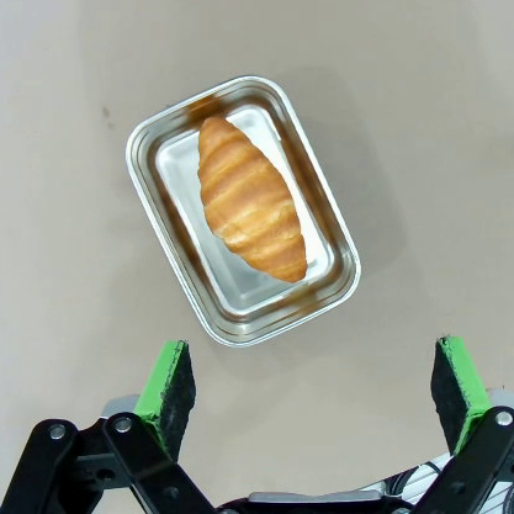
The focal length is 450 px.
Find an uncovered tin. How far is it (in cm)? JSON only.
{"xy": [318, 274], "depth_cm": 38.3}
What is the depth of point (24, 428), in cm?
36.6
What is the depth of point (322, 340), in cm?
38.9
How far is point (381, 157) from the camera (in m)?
0.380
